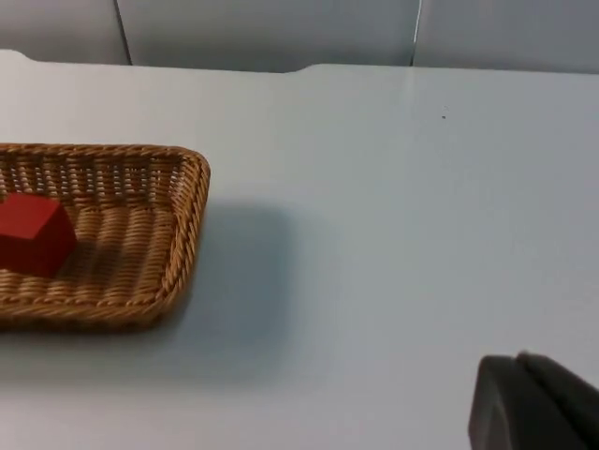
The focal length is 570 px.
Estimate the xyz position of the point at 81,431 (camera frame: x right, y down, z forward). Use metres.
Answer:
(-0.158, 0.139, 0.420)

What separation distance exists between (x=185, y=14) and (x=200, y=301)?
46.5cm

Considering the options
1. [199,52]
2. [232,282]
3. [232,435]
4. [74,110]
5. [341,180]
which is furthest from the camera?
[199,52]

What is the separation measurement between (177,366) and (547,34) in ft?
2.070

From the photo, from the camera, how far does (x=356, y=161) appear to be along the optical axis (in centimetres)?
63.3

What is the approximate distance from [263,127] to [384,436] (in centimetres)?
39.1

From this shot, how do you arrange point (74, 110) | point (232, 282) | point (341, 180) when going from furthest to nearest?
point (74, 110)
point (341, 180)
point (232, 282)

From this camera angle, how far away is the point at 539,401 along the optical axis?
0.097 m

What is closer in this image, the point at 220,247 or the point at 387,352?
the point at 387,352

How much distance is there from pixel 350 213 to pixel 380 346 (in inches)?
6.21

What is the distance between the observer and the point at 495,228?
0.563 metres

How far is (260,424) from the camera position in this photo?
42.4 centimetres

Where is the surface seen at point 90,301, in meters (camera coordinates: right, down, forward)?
(-0.166, 0.048, 0.457)

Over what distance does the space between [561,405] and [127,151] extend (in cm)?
50.3

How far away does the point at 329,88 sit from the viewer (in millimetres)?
734

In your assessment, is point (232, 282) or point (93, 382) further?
point (232, 282)

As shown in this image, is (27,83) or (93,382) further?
(27,83)

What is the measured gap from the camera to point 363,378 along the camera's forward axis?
0.450 meters

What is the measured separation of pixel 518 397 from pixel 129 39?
2.730ft

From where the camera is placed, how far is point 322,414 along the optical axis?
0.429 metres

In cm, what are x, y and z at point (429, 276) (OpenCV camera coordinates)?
(11.9, 3.2, 52.1)

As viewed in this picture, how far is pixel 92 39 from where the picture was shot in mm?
822

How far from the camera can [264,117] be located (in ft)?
2.263
